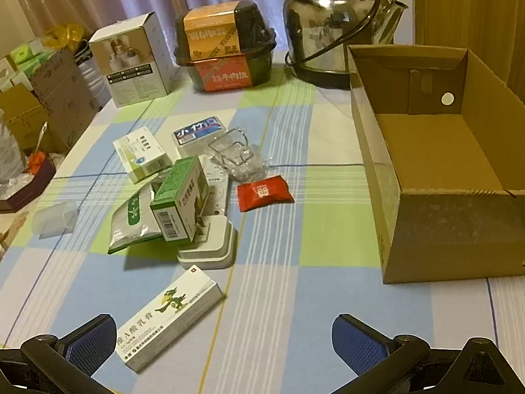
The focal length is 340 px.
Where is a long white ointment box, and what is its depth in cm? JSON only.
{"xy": [172, 323], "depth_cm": 33.0}
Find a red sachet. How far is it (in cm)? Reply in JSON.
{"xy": [264, 193], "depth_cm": 43.4}
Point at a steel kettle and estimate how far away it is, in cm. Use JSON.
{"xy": [331, 33], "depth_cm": 51.6}
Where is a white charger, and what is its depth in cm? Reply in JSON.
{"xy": [211, 248], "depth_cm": 37.9}
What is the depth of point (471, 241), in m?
0.252
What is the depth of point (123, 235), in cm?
40.3
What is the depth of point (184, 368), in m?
0.321
